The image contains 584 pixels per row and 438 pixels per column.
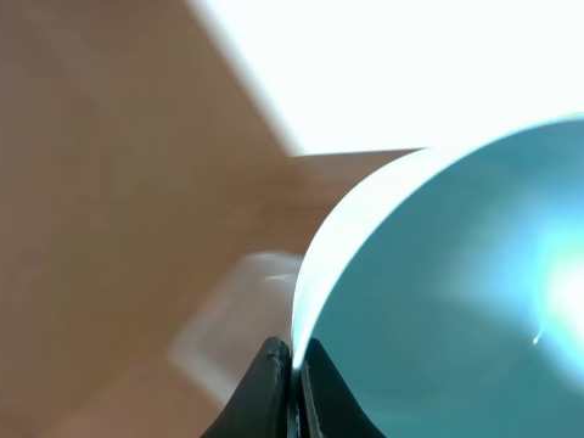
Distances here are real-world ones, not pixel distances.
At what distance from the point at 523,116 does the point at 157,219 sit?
0.507m

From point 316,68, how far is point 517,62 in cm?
26.1

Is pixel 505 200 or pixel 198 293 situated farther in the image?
pixel 198 293

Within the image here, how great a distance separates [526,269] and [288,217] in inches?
18.97

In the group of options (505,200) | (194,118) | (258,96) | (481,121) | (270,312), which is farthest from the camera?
(258,96)

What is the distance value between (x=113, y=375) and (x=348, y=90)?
0.522 metres

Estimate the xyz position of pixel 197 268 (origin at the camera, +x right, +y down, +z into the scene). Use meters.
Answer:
(-0.155, 0.081, 0.646)

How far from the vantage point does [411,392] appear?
5.49 inches

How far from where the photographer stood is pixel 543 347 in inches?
5.54

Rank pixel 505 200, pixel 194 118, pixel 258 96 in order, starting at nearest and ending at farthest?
1. pixel 505 200
2. pixel 194 118
3. pixel 258 96

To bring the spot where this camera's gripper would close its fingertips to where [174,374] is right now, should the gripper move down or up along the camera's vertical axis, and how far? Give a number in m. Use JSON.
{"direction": "down", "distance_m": 0.159}

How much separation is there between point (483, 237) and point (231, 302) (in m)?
0.304

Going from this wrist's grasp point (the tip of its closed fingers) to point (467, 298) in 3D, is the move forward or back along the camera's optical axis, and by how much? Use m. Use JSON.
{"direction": "forward", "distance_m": 0.045}

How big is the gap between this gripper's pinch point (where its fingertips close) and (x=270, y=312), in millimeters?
340

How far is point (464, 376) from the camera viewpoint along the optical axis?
14.1 cm

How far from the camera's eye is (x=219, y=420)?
6.2 centimetres

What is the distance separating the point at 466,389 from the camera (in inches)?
5.53

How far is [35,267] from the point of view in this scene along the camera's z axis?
20.06 inches

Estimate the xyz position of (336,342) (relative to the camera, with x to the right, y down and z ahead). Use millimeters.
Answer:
(14, 40, 127)

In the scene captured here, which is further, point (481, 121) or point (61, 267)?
point (61, 267)

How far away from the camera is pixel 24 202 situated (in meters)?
0.495

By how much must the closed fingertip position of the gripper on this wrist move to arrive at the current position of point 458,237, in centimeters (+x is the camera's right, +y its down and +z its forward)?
(5.8, -2.8, 3.9)

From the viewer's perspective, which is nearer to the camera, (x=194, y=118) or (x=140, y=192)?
(x=140, y=192)

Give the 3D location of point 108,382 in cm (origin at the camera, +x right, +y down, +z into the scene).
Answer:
(-25.6, 22.9, 54.5)

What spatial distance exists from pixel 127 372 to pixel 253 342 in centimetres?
23.3

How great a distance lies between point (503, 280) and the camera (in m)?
0.140

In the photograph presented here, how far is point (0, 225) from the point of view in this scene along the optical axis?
1.581ft
